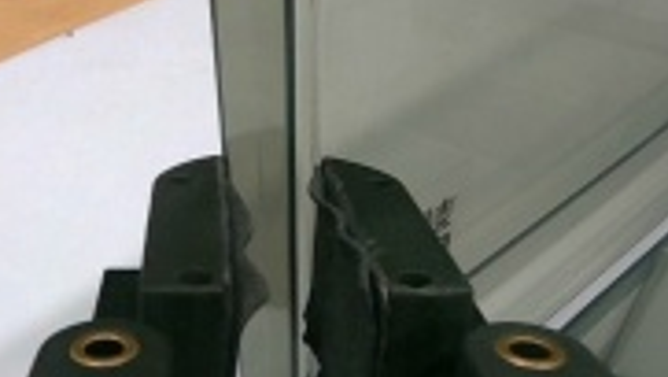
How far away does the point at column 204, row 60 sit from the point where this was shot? 0.304 meters.
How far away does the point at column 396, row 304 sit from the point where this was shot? 0.082 meters.
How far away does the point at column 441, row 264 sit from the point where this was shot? 0.086 meters.
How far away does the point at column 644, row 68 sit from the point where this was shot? 0.205 meters.
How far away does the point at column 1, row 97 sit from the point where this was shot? 0.278 meters.
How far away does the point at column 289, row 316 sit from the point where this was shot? 0.103 meters.
